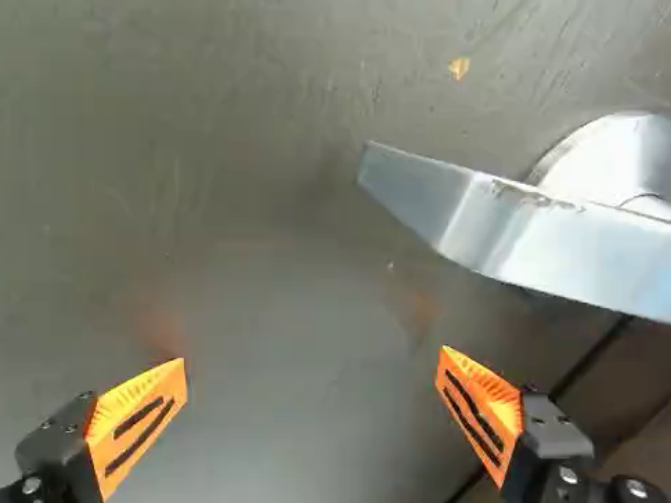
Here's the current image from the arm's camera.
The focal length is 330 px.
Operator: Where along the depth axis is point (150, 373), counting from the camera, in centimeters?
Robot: From where the picture was taken, point (150, 373) is about 14.2 centimeters away.
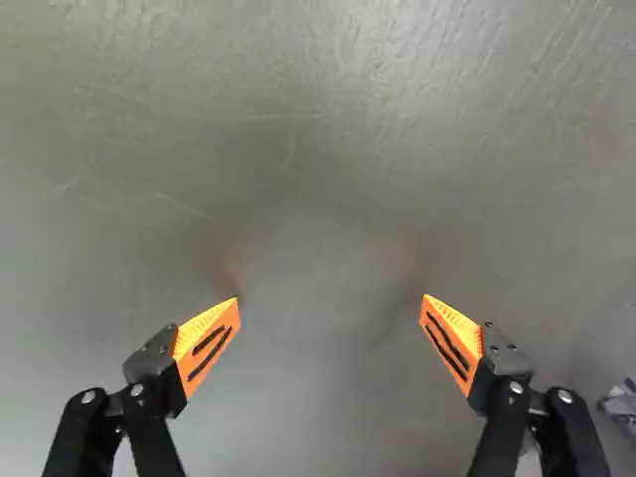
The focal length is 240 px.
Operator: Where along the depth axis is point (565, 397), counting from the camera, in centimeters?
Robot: From where the picture was taken, point (565, 397) is about 9.8 centimeters away.
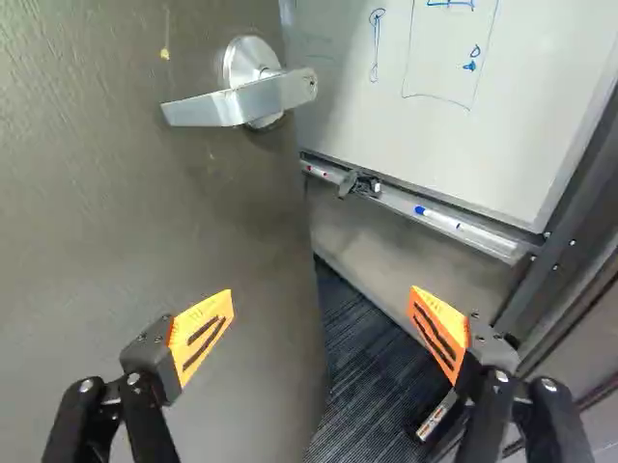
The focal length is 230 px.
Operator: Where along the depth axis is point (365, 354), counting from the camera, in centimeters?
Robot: From where the picture was taken, point (365, 354) is about 99.6 centimeters away.
